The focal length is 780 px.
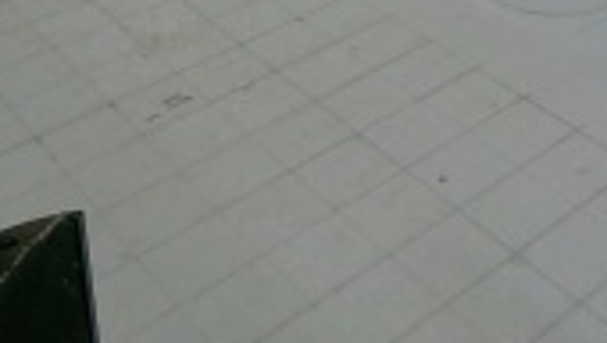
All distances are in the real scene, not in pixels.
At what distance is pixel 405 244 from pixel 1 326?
0.125m

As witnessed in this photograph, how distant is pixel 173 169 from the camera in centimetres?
21.3

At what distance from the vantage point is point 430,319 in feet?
0.564

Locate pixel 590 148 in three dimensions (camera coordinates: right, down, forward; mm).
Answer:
(79, -6, 211)

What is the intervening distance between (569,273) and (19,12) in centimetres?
20.3

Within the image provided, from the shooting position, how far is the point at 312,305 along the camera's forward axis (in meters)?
0.176

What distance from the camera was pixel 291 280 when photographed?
18.2 cm

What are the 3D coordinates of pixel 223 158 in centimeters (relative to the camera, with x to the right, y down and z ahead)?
(-2.2, -0.3, 21.5)

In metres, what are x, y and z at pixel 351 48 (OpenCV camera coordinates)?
(0.016, -0.039, 0.251)

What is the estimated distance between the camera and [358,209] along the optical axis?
7.82 inches

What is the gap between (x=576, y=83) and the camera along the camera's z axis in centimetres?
23.2

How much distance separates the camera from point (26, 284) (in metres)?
0.082

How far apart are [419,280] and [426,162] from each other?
41 mm

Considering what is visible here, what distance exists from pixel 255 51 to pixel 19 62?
75 millimetres

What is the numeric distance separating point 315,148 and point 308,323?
0.194 ft

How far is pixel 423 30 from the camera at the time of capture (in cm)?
25.6

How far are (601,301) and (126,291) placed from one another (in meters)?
0.110

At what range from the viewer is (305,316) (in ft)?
0.572
